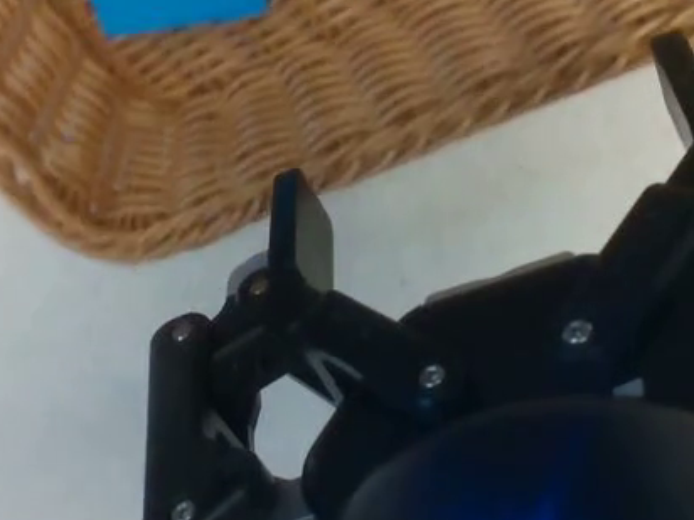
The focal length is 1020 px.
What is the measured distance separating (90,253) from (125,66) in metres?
0.067

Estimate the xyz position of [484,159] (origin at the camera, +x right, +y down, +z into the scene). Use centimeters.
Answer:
(5.2, -3.8, 38.6)

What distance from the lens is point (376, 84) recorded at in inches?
12.78

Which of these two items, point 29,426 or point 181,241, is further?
point 29,426

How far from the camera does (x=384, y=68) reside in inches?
12.87

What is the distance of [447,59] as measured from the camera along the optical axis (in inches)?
12.51

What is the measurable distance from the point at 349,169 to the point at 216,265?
121 mm

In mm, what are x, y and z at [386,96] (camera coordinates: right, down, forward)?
(12, -51, 320)

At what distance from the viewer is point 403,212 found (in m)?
0.402

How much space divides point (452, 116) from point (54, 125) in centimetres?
13.0

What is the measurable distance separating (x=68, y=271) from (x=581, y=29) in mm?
236

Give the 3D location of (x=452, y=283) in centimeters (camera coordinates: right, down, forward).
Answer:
(4.4, 1.0, 42.2)

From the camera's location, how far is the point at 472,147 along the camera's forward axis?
384 millimetres

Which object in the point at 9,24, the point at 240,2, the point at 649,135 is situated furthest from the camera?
the point at 649,135

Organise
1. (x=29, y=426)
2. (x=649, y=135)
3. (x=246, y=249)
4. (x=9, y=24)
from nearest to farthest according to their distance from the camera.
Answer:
1. (x=9, y=24)
2. (x=649, y=135)
3. (x=246, y=249)
4. (x=29, y=426)

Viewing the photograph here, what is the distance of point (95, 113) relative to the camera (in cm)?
34.9

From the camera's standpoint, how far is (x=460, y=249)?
1.349ft

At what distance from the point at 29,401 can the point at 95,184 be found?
172 millimetres

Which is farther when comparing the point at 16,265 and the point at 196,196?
the point at 16,265

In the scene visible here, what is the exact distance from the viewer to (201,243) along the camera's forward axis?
0.337 m

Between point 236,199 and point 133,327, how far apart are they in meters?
0.139

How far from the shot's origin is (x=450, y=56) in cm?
31.8

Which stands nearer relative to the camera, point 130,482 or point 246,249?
point 246,249
